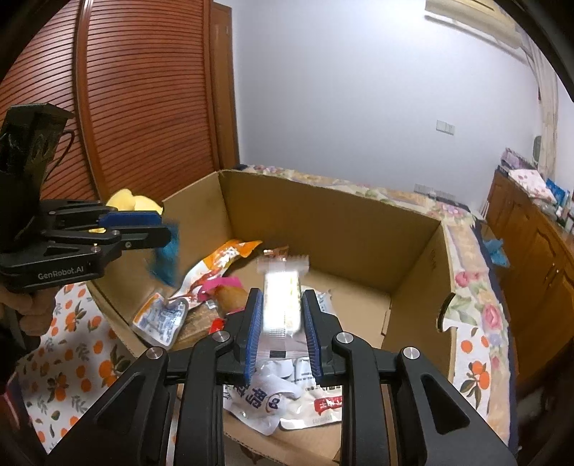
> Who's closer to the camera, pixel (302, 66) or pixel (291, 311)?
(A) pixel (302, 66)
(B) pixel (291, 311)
B
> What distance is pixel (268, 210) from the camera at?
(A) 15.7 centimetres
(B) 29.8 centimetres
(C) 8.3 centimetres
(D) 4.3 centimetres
B
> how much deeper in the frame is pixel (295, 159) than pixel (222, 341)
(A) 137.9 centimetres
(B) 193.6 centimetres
B
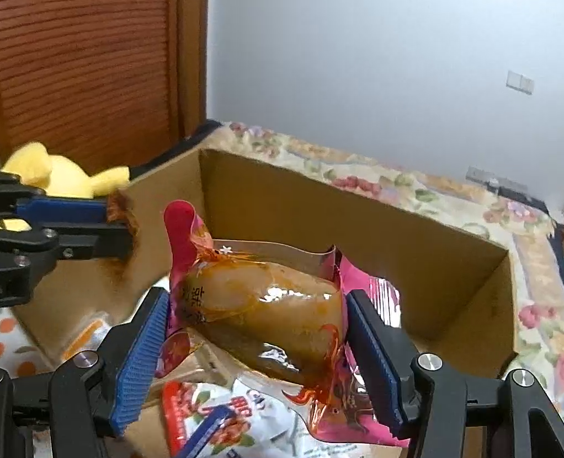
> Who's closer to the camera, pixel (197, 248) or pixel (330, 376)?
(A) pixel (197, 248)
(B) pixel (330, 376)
B
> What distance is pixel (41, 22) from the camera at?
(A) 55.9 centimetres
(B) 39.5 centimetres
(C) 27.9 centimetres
A
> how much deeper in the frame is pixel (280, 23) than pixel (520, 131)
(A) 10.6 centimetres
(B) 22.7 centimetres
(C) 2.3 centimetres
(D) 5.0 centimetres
B
